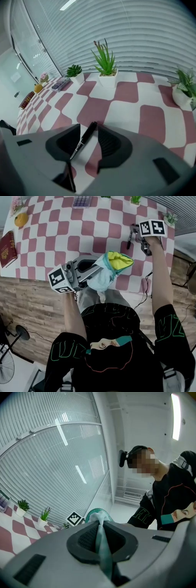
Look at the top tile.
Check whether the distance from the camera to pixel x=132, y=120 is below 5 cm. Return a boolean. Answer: False
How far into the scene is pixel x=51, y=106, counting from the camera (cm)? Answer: About 19.5 cm.
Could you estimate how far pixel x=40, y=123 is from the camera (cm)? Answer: About 14.8 cm.
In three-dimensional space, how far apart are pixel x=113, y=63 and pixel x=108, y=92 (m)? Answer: About 0.083 m.
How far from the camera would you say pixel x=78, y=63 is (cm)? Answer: About 30.9 cm.
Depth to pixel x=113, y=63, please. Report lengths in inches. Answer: About 5.5 in.
